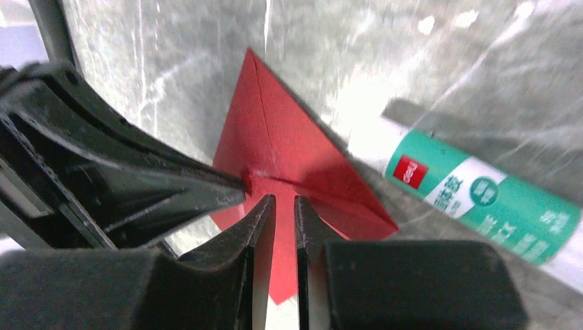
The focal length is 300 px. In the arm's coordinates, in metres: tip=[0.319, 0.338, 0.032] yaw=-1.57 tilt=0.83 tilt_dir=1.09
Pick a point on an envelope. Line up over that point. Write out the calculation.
Envelope: pixel (275, 147)
Going straight down, the gripper lands at: (302, 190)
Error right in the picture ~ -0.021 m
Error up in the picture ~ 0.018 m
Picture right, in the arm's axes = (cos(yaw), sin(yaw)) = (cos(-1.57), sin(-1.57)) = (0.001, -1.000)
Picture up, in the arm's axes = (-sin(yaw), cos(yaw)) = (1.000, 0.001)
Move = error right * picture right + error up * picture up = -0.021 * (0.001, -1.000) + 0.018 * (1.000, 0.001) = (0.018, 0.021) m
Target = tip + move = (0.319, 0.338) + (0.018, 0.021) = (0.337, 0.359) m
Length of the move = sqrt(0.018**2 + 0.021**2) = 0.028 m
Lined up before the move (within 0.02 m)? 0.028 >= 0.02, so no
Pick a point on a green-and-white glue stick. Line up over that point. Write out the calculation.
Green-and-white glue stick: pixel (481, 199)
Going straight down, the gripper lands at: (302, 190)
Error right in the picture ~ 0.078 m
Error up in the picture ~ 0.039 m, ignoring height (the point only appears below the landing spot because of the viewpoint)
Picture right, in the arm's axes = (cos(yaw), sin(yaw)) = (cos(-1.57), sin(-1.57)) = (0.001, -1.000)
Picture up, in the arm's axes = (-sin(yaw), cos(yaw)) = (1.000, 0.001)
Move = error right * picture right + error up * picture up = 0.078 * (0.001, -1.000) + 0.039 * (1.000, 0.001) = (0.039, -0.078) m
Target = tip + move = (0.319, 0.338) + (0.039, -0.078) = (0.358, 0.260) m
Length of the move = sqrt(0.039**2 + (-0.078)**2) = 0.087 m
Lined up before the move (within 0.02 m)? 0.087 >= 0.02, so no
